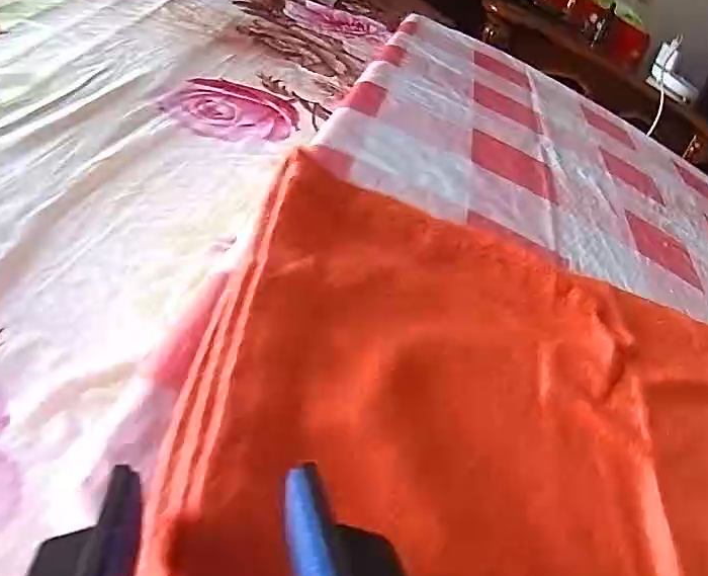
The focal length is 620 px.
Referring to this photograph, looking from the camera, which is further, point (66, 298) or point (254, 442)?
point (66, 298)

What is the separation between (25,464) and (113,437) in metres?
0.124

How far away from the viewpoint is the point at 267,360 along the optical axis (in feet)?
0.485

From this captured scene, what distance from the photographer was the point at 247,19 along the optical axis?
0.698 m

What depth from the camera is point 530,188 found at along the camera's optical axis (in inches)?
12.22

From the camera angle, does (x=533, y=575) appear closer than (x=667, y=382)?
Yes

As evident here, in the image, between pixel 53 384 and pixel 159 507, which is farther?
pixel 53 384

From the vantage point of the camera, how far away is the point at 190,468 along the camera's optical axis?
12.1 centimetres

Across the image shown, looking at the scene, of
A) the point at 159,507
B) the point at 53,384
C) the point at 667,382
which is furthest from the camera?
the point at 53,384

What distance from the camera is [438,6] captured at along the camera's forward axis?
1.232m

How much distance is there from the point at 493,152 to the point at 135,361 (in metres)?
0.214

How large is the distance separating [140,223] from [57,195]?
0.178ft

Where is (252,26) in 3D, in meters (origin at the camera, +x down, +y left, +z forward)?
(-0.311, 0.108, 0.687)

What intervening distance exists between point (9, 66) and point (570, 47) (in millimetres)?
868

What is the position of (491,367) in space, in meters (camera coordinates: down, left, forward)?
(0.022, -0.040, 0.178)

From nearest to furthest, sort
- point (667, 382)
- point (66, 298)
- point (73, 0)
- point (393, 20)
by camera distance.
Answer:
point (667, 382) < point (66, 298) < point (73, 0) < point (393, 20)

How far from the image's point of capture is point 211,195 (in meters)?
0.396

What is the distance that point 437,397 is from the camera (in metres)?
0.161

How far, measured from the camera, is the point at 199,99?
0.492 meters

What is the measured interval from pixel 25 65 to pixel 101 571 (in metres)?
0.493

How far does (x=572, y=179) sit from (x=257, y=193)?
207 millimetres

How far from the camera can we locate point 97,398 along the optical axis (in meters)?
0.254

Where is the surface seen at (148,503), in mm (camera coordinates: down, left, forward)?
(44, 41, 117)
